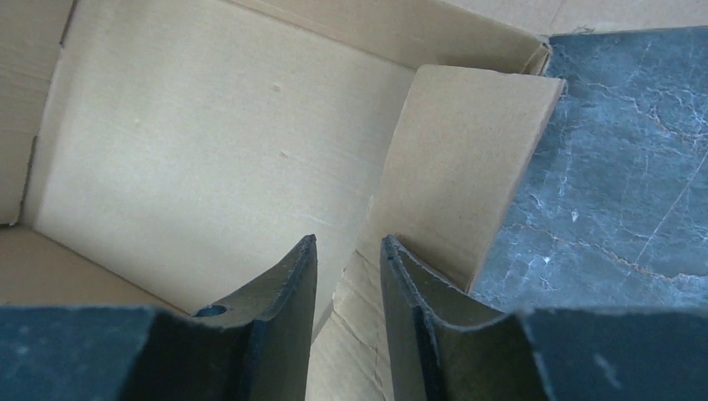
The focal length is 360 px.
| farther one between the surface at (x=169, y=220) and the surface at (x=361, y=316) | surface at (x=169, y=220) |
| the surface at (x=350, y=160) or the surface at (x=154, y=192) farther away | surface at (x=154, y=192) |
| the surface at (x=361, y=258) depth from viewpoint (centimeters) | 16 |
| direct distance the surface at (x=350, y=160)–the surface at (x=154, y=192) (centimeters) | 12 |
